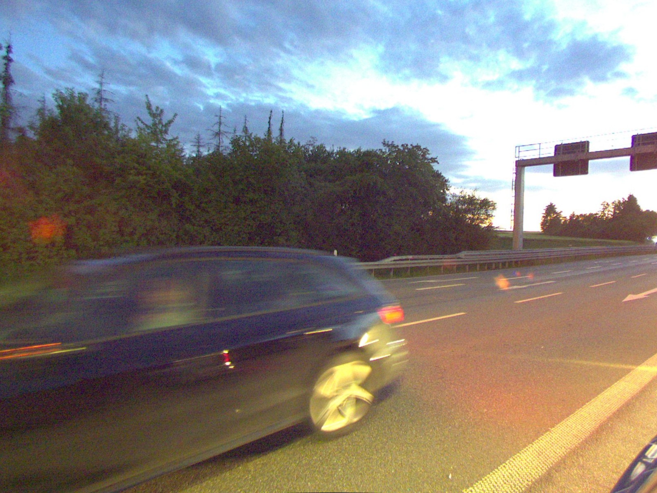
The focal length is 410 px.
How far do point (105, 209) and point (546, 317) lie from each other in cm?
1601

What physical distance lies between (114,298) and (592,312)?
9056mm

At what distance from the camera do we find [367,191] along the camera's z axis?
24.2m

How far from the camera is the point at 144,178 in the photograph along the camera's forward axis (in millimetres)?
16573

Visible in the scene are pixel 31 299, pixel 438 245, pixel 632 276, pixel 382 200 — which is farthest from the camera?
pixel 438 245

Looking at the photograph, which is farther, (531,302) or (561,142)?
(561,142)

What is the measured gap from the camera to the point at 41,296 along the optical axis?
3.06 meters

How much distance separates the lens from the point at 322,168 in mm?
25262

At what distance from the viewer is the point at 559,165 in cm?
2920

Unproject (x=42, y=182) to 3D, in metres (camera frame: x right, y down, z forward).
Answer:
(-10.57, -2.30, 15.20)

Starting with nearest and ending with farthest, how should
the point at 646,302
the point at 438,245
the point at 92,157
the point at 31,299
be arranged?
1. the point at 31,299
2. the point at 646,302
3. the point at 92,157
4. the point at 438,245

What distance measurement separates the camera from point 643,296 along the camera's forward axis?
11.3 metres

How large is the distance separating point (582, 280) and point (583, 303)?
296 inches

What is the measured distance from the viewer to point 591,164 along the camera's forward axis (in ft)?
90.9

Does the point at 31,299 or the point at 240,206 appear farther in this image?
the point at 240,206

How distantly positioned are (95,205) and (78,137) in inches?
217

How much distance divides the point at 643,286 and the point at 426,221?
1419 cm

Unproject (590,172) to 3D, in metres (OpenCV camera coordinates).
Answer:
(18.17, -4.95, 27.94)

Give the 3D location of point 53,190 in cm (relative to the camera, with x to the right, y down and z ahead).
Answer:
(-1023, -201, 1533)

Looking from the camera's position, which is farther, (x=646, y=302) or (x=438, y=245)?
(x=438, y=245)

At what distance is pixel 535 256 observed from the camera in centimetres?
3039

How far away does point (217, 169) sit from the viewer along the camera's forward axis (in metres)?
18.4

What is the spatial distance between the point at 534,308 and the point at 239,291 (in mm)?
7614
